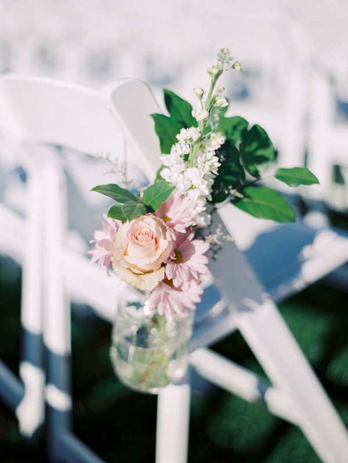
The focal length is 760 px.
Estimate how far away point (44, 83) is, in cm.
73.9
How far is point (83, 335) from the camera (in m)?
1.417
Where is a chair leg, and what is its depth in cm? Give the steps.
Pixel: (32, 317)
Edges: (29, 436), (34, 173)
Apparent size = sqrt((34 - 29)^2 + (436 - 173)^2) = 263 px
Real size ≈ 36.5 cm
Distance = focal length * real size / apparent size = 760 * 36.5 / 263 = 105.5 cm
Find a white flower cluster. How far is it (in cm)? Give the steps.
Pixel: (193, 170)
Edges: (192, 127), (199, 225)
Apparent size = sqrt((199 - 192)^2 + (225 - 127)^2) = 98 px
Real size ≈ 8.8 cm
Distance = focal length * real size / apparent size = 760 * 8.8 / 98 = 68.2 cm
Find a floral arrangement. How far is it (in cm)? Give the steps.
Pixel: (182, 224)
Edges: (124, 380), (240, 67)
Apparent size = sqrt((240 - 124)^2 + (380 - 67)^2) = 334 px
Real size ≈ 30.6 cm
Distance = focal length * real size / apparent size = 760 * 30.6 / 334 = 69.6 cm
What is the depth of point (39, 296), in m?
1.033
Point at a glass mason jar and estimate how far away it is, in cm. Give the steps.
Pixel: (148, 343)
Edges: (130, 286), (161, 386)
Apparent size = sqrt((161 - 130)^2 + (386 - 286)^2) = 105 px
Real size ≈ 11.4 cm
Distance = focal length * real size / apparent size = 760 * 11.4 / 105 = 82.5 cm
